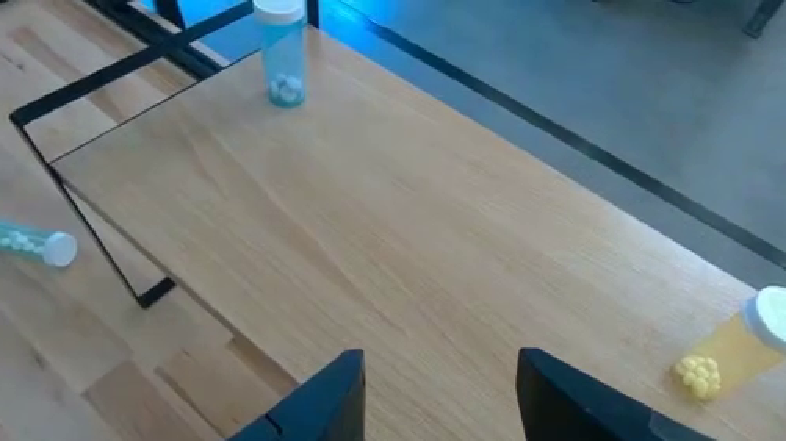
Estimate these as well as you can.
[request] If something moved straight from the lens to each object at the same pace, which trip, to the yellow medicine bottle located at (775, 329) or the blue bottle located at (288, 41), would be slower?
[reply] the blue bottle
[request] If a robot asked for the item further right, in the camera's view, chose wrongly, which did it take, the yellow medicine bottle located at (775, 329) or the blue bottle located at (288, 41)?
[reply] the blue bottle
[request] If you read the photo like a line of English text, does the yellow medicine bottle located at (775, 329) come before or after the middle?
[reply] after
